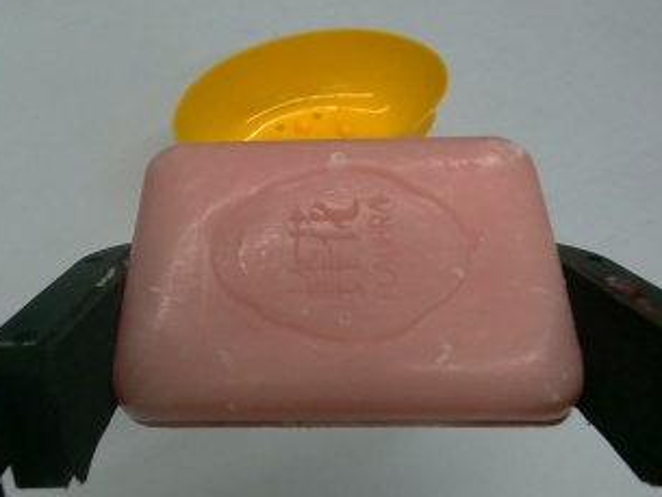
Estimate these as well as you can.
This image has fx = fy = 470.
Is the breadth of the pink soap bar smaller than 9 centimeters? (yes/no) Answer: Yes.
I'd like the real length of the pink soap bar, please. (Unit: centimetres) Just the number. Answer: 7.0
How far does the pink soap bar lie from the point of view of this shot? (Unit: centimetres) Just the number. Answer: 7.2
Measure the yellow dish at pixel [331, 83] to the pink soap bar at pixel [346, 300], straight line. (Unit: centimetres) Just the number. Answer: 19.3
